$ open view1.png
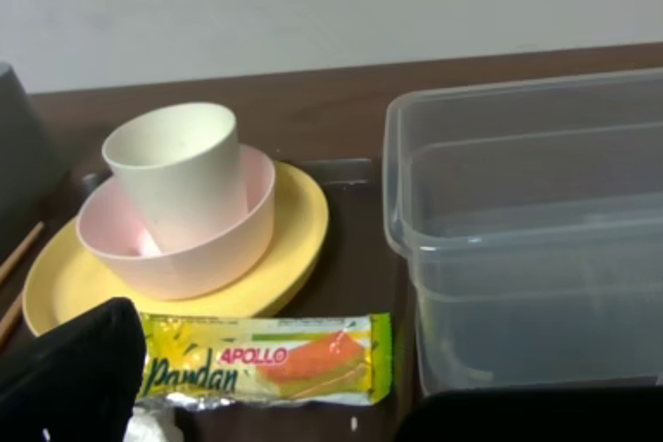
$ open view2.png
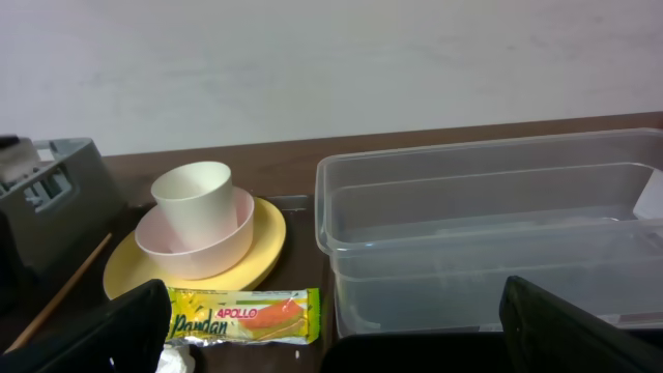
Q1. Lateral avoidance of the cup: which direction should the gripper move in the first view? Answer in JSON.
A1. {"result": "right"}

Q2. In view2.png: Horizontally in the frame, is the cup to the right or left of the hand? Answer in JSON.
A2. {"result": "left"}

